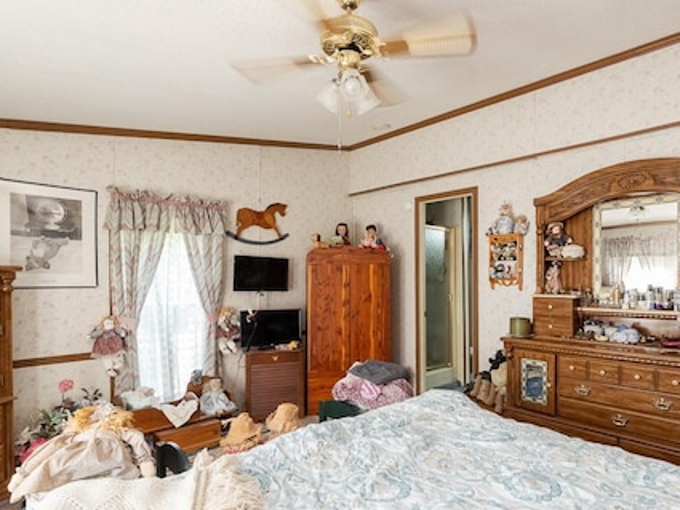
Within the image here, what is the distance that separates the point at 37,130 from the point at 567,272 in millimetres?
4370

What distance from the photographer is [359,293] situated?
4.59 m

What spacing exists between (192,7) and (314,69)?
34.7 inches

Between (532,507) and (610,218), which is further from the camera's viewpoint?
(610,218)

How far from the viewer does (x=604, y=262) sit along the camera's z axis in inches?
121

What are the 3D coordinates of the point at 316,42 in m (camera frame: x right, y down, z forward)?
(-0.12, -1.21, 2.72)

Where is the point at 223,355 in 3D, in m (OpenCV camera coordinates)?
(-1.13, 1.01, 4.66)

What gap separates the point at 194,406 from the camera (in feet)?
13.6

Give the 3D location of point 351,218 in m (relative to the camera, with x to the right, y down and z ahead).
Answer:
(0.15, -0.41, 5.34)

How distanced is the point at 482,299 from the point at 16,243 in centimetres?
386

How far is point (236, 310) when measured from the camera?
185 inches

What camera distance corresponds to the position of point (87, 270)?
4.24 m

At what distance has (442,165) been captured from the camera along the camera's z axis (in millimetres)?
4150

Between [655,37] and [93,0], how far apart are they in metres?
3.00

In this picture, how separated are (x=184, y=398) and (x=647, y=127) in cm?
420

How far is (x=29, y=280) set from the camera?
158 inches

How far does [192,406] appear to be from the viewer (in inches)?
163

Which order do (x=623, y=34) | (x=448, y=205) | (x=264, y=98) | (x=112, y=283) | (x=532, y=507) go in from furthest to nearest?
(x=448, y=205) > (x=112, y=283) > (x=264, y=98) > (x=623, y=34) > (x=532, y=507)

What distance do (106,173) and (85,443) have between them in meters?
2.74

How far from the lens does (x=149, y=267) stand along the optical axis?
4422mm

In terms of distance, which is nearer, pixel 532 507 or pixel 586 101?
pixel 532 507

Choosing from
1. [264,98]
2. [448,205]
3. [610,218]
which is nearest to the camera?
[610,218]

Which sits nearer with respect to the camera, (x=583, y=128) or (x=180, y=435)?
(x=583, y=128)
